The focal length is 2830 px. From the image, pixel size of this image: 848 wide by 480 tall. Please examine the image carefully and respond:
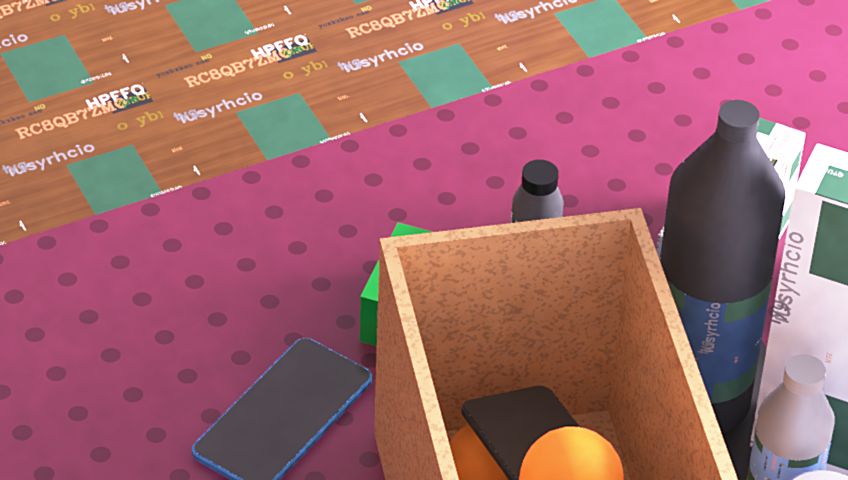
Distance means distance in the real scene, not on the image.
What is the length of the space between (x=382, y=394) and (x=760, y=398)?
297 mm

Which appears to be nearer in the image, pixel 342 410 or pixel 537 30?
pixel 342 410

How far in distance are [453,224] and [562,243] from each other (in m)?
0.310

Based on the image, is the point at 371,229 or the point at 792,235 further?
the point at 371,229

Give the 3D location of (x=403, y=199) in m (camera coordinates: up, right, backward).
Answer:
(0.035, -0.018, -2.446)

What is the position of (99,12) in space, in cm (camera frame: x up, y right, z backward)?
(28.9, -41.3, -360.0)

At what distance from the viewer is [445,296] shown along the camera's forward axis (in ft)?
7.033

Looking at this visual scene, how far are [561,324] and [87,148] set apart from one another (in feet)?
4.412

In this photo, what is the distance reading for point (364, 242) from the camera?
2408mm

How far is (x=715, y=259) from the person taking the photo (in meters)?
2.122

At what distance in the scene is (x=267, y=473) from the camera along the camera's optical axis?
87.16 inches

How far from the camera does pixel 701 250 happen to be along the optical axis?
212.1 centimetres

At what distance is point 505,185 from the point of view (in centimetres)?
246.2

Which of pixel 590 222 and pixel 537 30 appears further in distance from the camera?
pixel 537 30

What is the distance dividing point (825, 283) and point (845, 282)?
0.64 inches

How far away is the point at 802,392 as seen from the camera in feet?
6.828

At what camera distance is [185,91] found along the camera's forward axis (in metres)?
3.500
